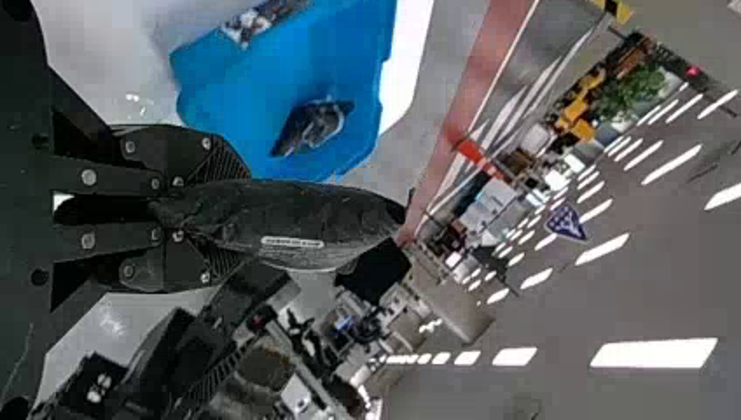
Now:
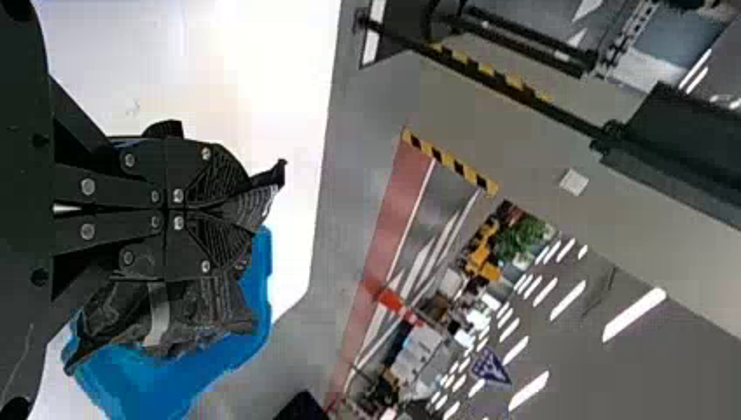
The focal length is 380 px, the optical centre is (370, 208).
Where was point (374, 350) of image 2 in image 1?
[447, 200]
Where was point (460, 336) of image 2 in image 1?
[533, 196]
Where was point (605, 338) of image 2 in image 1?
[710, 206]
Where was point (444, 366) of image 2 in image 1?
[514, 221]
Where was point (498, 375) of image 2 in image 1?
[574, 231]
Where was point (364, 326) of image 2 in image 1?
[441, 173]
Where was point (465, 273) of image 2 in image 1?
[554, 130]
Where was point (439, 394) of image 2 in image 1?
[504, 245]
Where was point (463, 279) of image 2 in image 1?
[550, 136]
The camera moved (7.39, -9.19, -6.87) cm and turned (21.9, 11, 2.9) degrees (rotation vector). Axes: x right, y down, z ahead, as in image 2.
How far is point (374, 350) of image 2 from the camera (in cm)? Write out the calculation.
Match in image 1: (447, 200)
Lens distortion: small
Corrected for the turn = (447, 200) rotated by (-21.9, -11, -2.9) degrees = (378, 348)
Parallax in x = 378 - 374 = 4 px, too small to triangulate
Depth: about 732.3 cm
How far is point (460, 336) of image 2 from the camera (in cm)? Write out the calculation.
Match in image 1: (533, 196)
Lens distortion: small
Corrected for the turn = (533, 196) rotated by (-21.9, -11, -2.9) degrees = (461, 337)
Parallax in x = 461 - 460 = 1 px, too small to triangulate
Depth: about 919.2 cm
